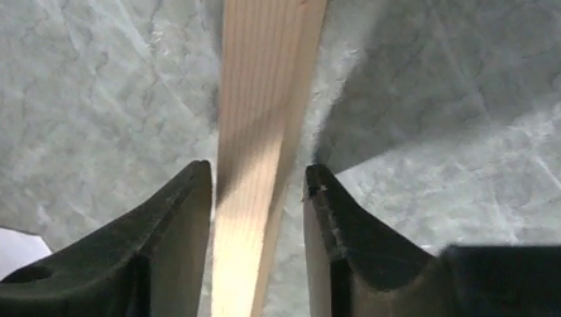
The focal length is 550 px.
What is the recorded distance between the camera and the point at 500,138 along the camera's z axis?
123 mm

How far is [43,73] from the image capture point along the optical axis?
0.165 m

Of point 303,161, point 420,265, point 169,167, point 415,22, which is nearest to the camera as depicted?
point 420,265

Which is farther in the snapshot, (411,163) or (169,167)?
(169,167)

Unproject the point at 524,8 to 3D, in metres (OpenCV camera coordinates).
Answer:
(0.045, -0.027, 0.098)

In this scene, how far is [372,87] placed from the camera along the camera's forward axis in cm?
12.5

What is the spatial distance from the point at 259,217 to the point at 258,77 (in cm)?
4.6

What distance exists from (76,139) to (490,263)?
6.80 inches

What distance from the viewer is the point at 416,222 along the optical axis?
0.514 ft

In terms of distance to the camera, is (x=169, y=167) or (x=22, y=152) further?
(x=22, y=152)

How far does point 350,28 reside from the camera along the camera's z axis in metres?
0.114

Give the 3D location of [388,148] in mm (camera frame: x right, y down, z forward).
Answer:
(27, -3, 138)

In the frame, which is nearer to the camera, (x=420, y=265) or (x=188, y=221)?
(x=420, y=265)

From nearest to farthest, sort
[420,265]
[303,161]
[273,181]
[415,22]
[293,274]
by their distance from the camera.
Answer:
[420,265] < [415,22] < [273,181] < [303,161] < [293,274]

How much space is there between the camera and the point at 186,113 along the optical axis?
15.5cm

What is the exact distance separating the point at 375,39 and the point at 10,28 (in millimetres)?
106

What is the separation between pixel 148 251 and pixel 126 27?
0.238 ft

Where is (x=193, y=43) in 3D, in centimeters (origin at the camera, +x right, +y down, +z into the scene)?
(-2.1, -2.8, 13.3)

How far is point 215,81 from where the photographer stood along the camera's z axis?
0.141 m

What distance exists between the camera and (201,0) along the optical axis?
0.402ft

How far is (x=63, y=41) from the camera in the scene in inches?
5.89

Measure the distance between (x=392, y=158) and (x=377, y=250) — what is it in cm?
5.7

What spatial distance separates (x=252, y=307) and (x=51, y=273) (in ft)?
0.381
